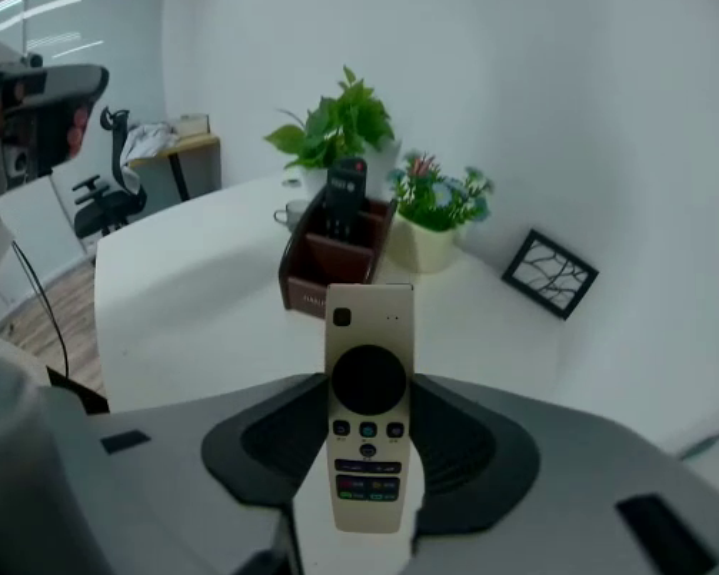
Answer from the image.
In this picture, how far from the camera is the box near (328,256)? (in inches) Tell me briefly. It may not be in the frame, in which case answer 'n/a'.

The box near (328,256) appears at a camera distance of 10.0 in.

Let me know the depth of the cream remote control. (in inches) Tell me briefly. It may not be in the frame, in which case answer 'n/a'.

The cream remote control is at a depth of 3.8 in.

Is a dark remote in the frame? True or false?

True

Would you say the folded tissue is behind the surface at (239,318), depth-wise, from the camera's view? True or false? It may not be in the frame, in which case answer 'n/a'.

n/a

